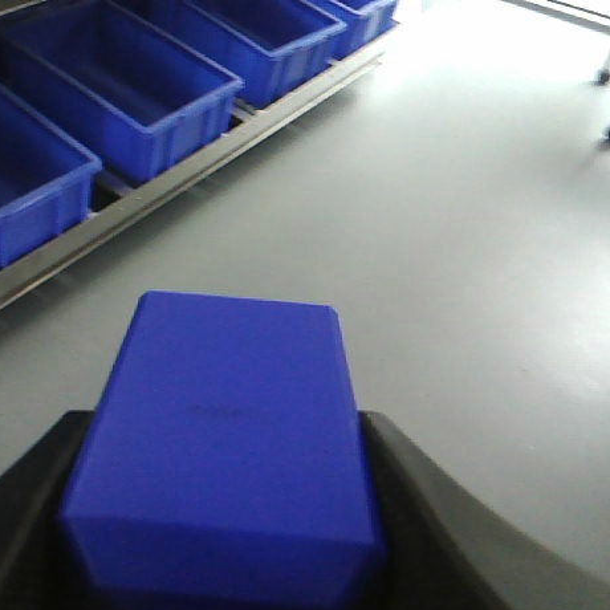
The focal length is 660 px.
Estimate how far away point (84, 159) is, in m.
1.28
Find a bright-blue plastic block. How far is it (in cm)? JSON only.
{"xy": [220, 511], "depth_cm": 9.5}
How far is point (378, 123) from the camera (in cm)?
221.0
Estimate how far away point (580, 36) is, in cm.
282.3
